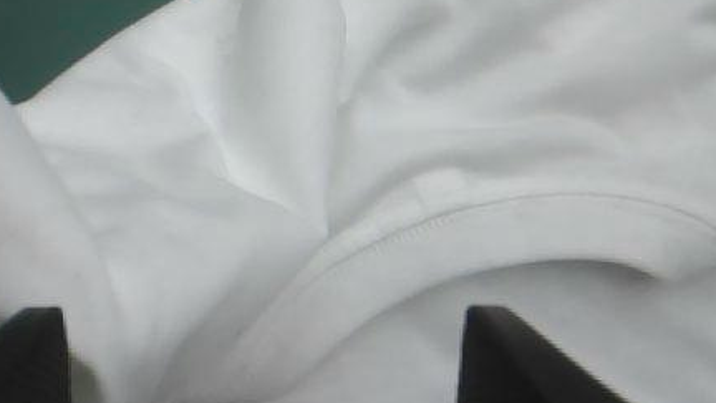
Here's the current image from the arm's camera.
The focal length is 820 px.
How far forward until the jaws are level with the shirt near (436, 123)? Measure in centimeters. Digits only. 15
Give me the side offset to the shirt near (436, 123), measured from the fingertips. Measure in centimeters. right by 6
